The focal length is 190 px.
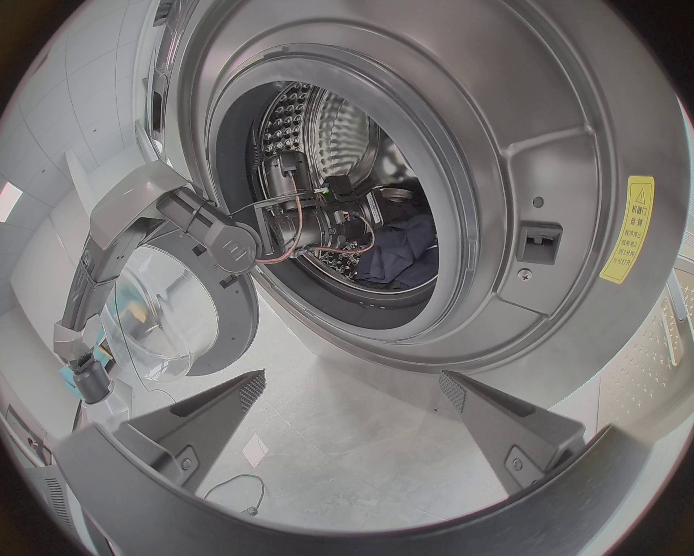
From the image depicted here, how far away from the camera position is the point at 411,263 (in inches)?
11.22

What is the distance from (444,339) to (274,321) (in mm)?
907

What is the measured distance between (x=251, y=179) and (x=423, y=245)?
11.14 inches

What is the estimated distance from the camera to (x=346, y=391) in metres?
0.508

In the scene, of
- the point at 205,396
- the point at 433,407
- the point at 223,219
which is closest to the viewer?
the point at 205,396

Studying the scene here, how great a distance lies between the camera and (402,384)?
316mm

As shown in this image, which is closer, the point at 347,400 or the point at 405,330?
the point at 405,330

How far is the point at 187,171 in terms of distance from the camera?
222 mm

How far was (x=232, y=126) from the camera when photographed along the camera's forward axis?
0.466ft

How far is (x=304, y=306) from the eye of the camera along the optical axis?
1.060 feet

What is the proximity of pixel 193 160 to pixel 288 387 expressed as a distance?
0.679 m

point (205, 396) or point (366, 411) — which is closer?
point (205, 396)

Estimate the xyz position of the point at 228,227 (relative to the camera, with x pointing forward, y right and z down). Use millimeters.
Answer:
(173, -124, -52)

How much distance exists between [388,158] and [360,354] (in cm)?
38.0

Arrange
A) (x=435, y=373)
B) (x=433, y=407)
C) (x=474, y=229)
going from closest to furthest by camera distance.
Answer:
(x=474, y=229), (x=435, y=373), (x=433, y=407)

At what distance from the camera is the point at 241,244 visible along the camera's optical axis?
0.186 meters

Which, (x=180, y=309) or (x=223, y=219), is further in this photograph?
(x=180, y=309)

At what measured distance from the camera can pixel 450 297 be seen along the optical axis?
12.2 centimetres

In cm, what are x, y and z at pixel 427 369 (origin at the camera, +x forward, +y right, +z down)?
(21.9, 10.5, 12.1)

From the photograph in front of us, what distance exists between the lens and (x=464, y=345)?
14.8 centimetres

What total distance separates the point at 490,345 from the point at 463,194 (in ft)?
0.420

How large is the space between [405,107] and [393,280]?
271 mm

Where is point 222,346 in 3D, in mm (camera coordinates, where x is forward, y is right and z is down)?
(369, -289, 161)
